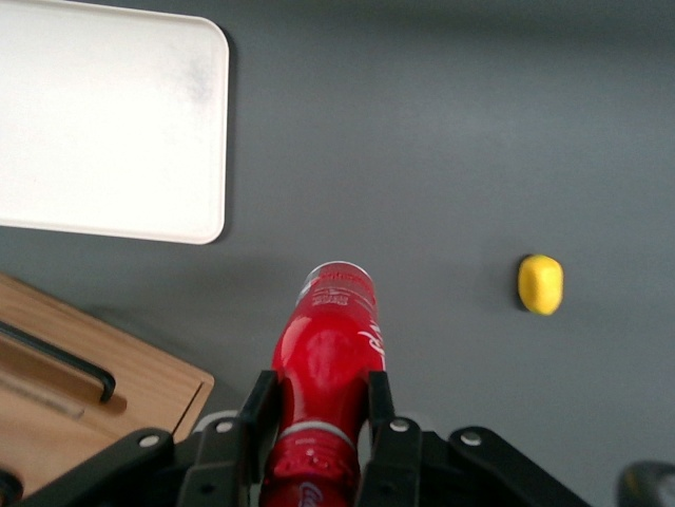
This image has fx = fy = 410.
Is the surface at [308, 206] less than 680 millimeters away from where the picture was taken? yes
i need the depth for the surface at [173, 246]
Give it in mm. It's about 542 millimeters away.
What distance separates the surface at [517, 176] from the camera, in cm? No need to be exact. 53 centimeters, roughly.
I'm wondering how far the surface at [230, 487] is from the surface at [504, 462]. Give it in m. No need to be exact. I'd say 0.06 meters.
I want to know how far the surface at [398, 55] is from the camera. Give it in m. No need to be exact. Estimated at 0.48 meters.
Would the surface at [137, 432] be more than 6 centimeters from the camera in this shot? yes
